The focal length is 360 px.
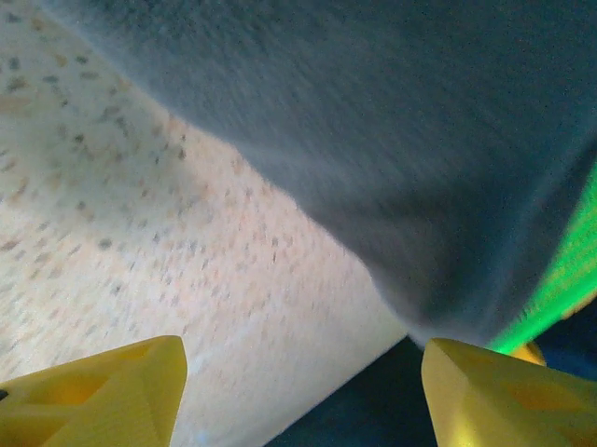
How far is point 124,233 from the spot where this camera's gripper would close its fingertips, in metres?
0.06

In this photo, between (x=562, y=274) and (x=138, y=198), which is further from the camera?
(x=562, y=274)

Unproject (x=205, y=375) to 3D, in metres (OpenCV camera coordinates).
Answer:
(-0.058, 0.095, 0.225)

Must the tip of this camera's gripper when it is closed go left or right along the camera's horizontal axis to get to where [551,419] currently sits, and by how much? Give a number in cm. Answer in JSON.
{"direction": "right", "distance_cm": 3.9}

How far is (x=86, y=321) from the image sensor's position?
0.13m

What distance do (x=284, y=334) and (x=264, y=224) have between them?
0.432 feet

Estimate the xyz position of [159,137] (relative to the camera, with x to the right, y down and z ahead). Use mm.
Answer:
(-36, -22, 93)

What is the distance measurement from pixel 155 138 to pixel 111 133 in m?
0.01

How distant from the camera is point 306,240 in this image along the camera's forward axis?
176 mm

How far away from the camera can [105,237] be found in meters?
0.11

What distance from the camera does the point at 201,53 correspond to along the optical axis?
8.0 cm

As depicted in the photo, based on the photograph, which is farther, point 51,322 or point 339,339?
point 339,339

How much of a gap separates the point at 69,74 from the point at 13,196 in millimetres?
33

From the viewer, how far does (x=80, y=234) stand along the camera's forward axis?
0.10 m

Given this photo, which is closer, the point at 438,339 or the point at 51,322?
the point at 438,339

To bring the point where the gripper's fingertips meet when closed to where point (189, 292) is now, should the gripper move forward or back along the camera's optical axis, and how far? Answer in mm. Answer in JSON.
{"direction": "forward", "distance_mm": 58}

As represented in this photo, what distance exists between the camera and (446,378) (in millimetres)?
79

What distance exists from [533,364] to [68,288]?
12.6 centimetres

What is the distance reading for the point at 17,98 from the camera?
2.74 inches

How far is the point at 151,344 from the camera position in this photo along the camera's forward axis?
83 mm

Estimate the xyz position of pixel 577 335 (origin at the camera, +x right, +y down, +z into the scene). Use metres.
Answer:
(0.446, 0.180, 0.574)

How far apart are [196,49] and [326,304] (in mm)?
209

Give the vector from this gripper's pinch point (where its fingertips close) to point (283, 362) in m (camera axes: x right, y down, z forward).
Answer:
(-0.014, 0.081, 0.206)

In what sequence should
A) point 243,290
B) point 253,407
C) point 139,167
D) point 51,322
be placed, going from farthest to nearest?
point 253,407, point 243,290, point 51,322, point 139,167

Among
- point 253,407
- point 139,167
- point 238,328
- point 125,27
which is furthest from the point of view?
point 253,407

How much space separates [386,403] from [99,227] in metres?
0.62

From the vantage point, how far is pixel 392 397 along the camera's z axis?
60.7cm
